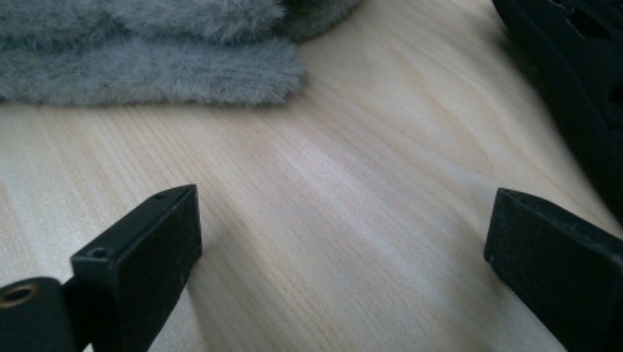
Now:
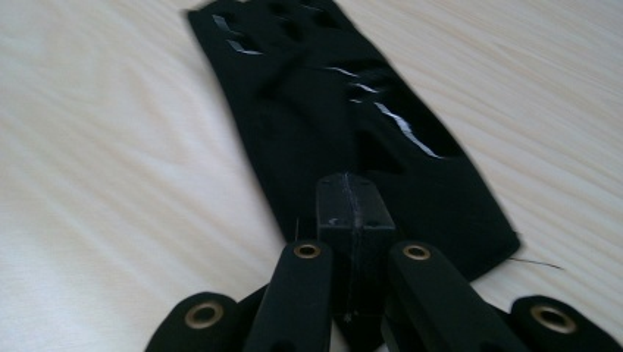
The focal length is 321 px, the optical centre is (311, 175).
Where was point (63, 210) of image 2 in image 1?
[345, 213]
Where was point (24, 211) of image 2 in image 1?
[300, 208]
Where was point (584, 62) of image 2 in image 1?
out of view
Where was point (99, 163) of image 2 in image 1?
[376, 157]
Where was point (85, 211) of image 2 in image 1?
[372, 219]
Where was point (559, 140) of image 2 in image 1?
out of view
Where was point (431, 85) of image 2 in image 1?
out of view
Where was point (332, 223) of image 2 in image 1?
on the gripper
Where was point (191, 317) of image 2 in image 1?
on the gripper
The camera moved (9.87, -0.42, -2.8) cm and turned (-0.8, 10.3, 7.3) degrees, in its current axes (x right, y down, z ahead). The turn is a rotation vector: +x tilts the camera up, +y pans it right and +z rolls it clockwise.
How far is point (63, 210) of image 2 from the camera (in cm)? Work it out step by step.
Same point in image 1: (345, 213)
Lens distortion: small
Corrected for the turn = (345, 213) rotated by (0.8, -10.3, -7.3) degrees = (292, 207)
Parallax in x = 292 − 63 = 229 px
Pixels from centre = 292 − 311 = -19 px
Depth = (focal length × move right − pixels from centre × move ahead) / parallax = (321 × 9.87 − (-19) × (-2.8)) / 229 = (3168.27 − 53.2) / 229 = 3115.07 / 229 = 13.6 cm
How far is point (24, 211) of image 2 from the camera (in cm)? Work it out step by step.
Same point in image 1: (300, 208)
Lens distortion: small
Corrected for the turn = (300, 208) rotated by (0.8, -10.3, -7.3) degrees = (246, 209)
Parallax in x = 246 − 24 = 222 px
Pixels from centre = 246 − 311 = -65 px
Depth = (focal length × move right − pixels from centre × move ahead) / parallax = (321 × 9.87 − (-65) × (-2.8)) / 222 = (3168.27 − 182) / 222 = 2986.27 / 222 = 13.5 cm
